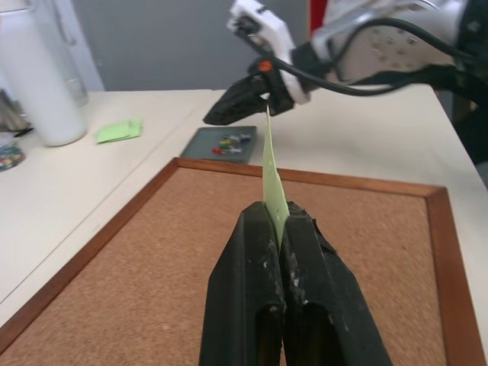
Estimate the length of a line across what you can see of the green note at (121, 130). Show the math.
True size ≈ 7.4 cm
Edge pixels: (97, 136), (141, 126)
Size in the image = √((141 - 97)² + (136 - 126)²) = 45 px
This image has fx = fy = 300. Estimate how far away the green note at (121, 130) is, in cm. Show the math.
Distance from the camera = focal length · true size / size in the image = 300 · 7.4 / 45 = 49.3 cm
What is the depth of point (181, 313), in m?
0.20
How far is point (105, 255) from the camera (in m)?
0.26
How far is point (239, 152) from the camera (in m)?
0.39
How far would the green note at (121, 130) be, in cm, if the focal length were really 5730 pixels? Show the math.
Distance from the camera = focal length · true size / size in the image = 5730 · 7.4 / 45 = 942.3 cm
